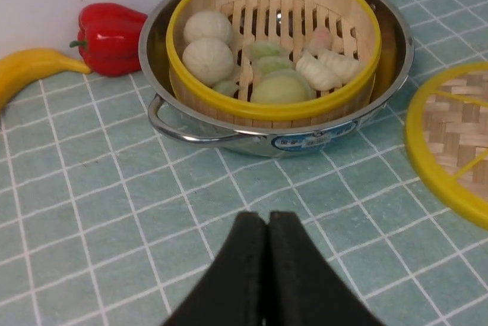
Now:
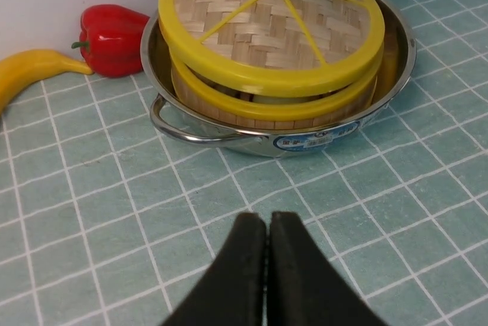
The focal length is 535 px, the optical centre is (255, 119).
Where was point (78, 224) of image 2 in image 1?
[76, 224]
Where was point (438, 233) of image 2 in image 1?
[437, 233]
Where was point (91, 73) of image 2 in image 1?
[90, 72]
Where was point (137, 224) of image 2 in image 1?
[135, 224]
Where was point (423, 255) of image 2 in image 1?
[421, 255]
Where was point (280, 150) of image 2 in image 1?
[278, 150]
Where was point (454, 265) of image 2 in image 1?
[452, 265]
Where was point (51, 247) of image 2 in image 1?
[50, 247]
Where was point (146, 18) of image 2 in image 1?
[144, 17]
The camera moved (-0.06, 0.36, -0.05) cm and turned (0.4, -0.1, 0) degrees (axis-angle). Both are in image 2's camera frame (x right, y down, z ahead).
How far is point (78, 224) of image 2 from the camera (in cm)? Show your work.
Same point in image 1: (76, 224)
Lens distortion: small
Corrected for the turn = (76, 224) rotated by (-0.4, 0.1, 0) degrees = (77, 228)
Disparity in y = 228 − 224 = 4 px, too small to triangulate
Depth ≈ 47.3 cm
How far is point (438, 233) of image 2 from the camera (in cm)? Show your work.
Same point in image 1: (437, 233)
Lens distortion: small
Corrected for the turn = (437, 233) rotated by (-0.4, 0.1, 0) degrees = (438, 237)
Disparity in y = 237 − 233 = 4 px, too small to triangulate
Depth ≈ 46.7 cm
